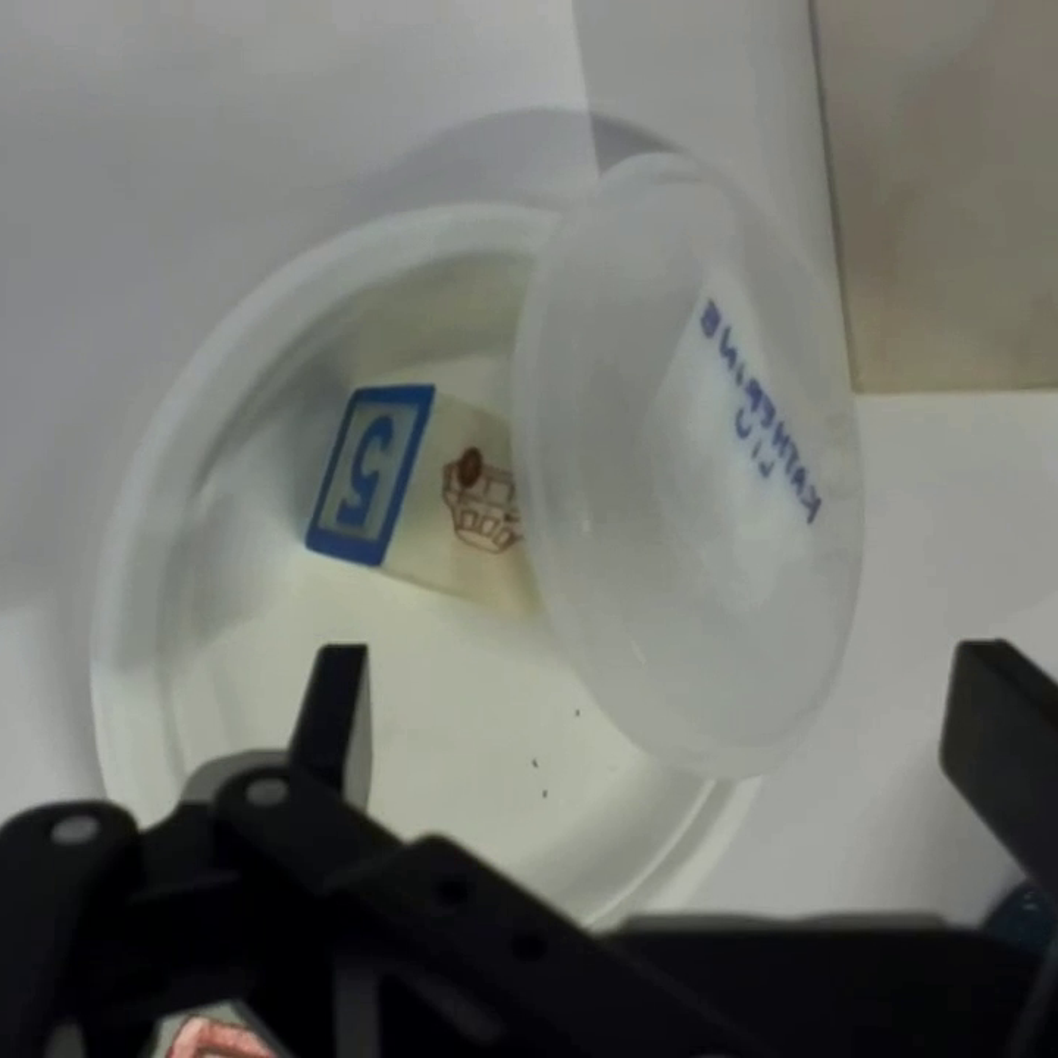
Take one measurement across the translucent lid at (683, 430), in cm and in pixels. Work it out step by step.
Physical span ≈ 12.1 cm
Edges: (659, 155), (715, 775)
Span in the image = sqrt((715 - 659)^2 + (775 - 155)^2) = 623 px
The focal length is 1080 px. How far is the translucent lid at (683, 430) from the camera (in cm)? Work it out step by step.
Distance from the camera = focal length * physical span / span in the image = 1080 * 12.1 / 623 = 21.0 cm
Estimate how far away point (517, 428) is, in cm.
17.8
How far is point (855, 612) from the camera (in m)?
0.267
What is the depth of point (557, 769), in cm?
21.1
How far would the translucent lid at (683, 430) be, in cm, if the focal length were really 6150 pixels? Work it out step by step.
Distance from the camera = focal length * physical span / span in the image = 6150 * 12.1 / 623 = 119.4 cm
